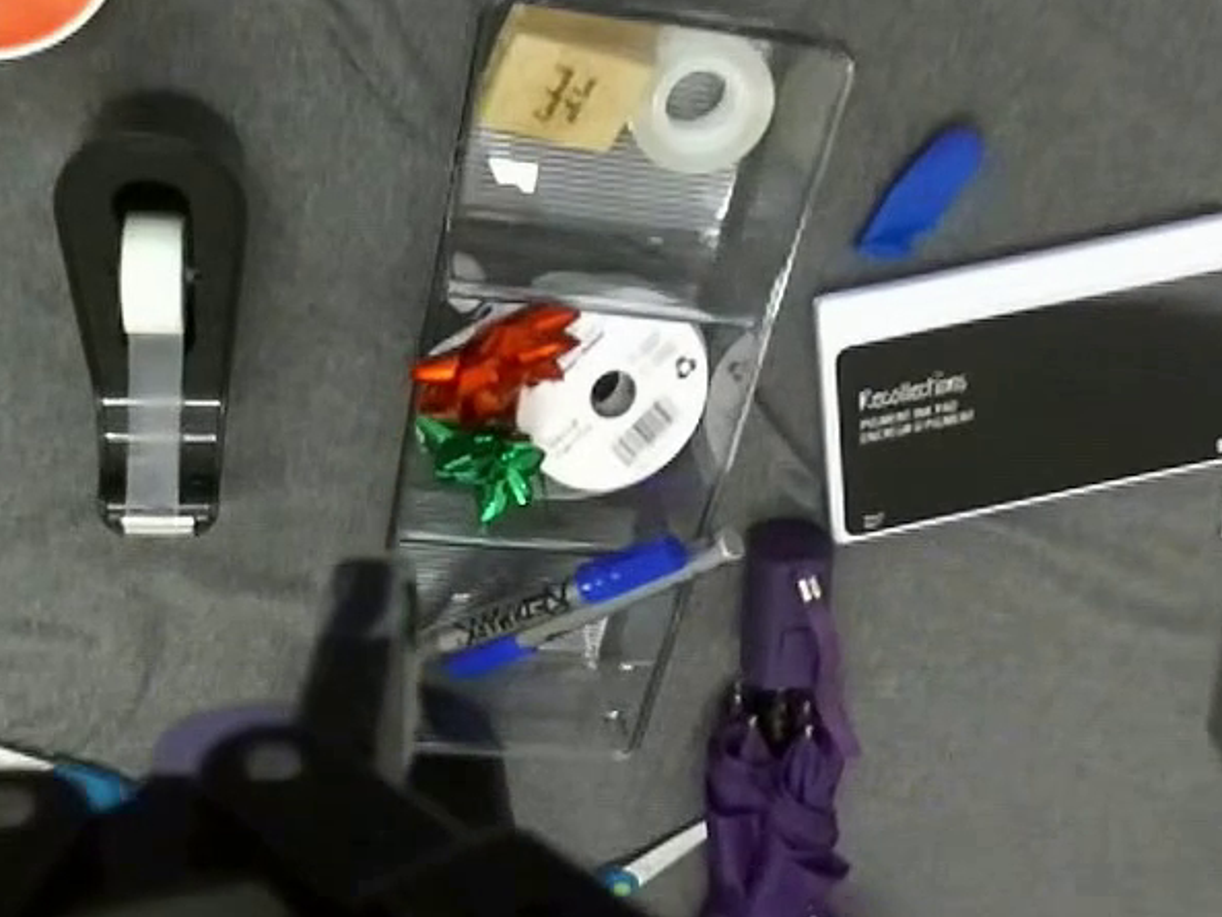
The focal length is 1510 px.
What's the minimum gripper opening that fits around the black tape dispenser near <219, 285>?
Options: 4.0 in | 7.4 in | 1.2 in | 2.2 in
2.2 in
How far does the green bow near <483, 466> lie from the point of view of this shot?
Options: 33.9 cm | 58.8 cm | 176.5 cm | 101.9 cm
58.8 cm
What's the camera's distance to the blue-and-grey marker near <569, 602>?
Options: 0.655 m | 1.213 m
0.655 m
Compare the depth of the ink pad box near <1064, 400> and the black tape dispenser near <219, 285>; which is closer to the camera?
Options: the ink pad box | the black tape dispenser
the black tape dispenser
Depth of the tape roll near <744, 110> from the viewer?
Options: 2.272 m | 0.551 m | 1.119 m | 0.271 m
0.551 m
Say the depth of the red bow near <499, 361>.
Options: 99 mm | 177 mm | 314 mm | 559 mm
559 mm
